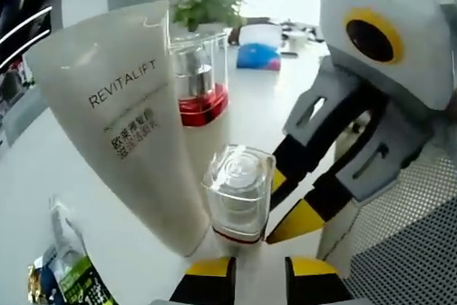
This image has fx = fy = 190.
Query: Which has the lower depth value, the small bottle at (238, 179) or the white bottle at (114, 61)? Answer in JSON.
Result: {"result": "white bottle"}
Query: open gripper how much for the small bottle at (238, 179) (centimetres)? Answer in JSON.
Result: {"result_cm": 2.8}
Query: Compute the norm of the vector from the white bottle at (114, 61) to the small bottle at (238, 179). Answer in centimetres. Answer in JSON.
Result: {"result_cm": 6.7}
